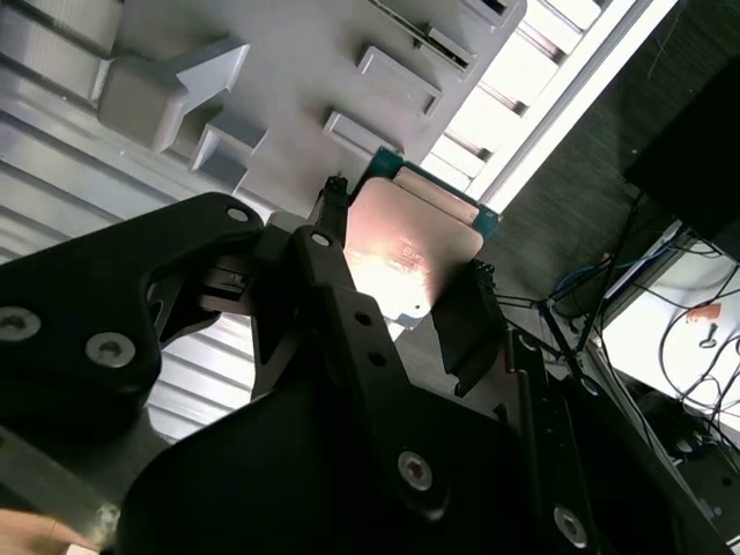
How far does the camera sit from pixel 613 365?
4.667 ft

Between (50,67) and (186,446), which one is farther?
(50,67)

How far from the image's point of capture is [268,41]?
0.30 metres

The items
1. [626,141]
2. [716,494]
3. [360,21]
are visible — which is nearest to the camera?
[360,21]

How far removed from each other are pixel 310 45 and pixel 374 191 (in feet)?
0.69

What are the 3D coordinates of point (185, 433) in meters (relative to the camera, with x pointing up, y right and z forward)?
(-0.177, -0.204, 0.511)

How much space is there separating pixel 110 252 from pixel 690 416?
201.1cm

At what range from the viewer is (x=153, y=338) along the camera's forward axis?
2.66 inches

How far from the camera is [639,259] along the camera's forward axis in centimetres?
109.1

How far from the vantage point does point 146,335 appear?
0.07m

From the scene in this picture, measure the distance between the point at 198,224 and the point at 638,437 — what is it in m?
0.10

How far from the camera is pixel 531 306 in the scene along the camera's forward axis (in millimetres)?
1342

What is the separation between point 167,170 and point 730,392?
5.983 ft

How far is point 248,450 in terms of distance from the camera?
6.2cm

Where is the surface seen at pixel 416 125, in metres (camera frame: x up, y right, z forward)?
(0.106, 0.034, 0.323)

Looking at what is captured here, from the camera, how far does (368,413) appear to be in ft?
0.22

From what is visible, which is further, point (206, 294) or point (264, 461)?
point (206, 294)

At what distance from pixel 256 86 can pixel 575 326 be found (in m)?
1.39

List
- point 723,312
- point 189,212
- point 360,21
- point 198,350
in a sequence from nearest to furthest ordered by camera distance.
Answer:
point 189,212 < point 360,21 < point 198,350 < point 723,312

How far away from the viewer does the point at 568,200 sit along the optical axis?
1262mm

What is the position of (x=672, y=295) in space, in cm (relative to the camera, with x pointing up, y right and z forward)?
(-5.6, 85.0, 126.8)

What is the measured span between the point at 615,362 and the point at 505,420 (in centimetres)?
153.6
